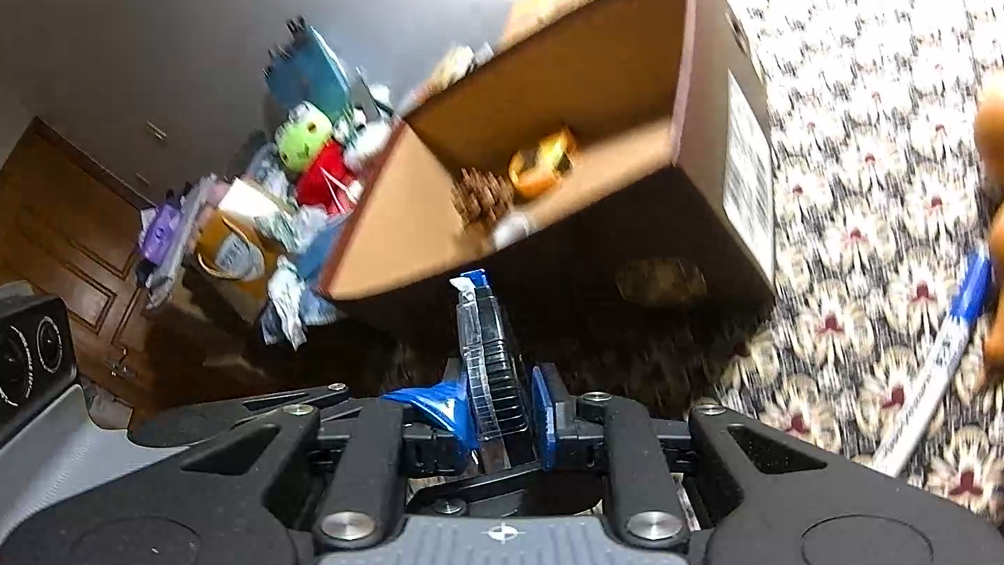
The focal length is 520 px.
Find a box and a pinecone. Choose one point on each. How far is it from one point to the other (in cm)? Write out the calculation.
Box: at (661, 214), depth ≈ 19.7 cm
Pinecone: at (482, 195), depth ≈ 44.1 cm
Gap in the image plane ≈ 8.5 cm
Depth gap = 44.1 − 19.7 = 24.4 cm
Distance = √(gap in the image plane² + depth gap²) = √(8.5² + 24.4²) = 25.8 cm
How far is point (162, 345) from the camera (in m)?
2.055
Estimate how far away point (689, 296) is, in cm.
23.9
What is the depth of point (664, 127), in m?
0.368
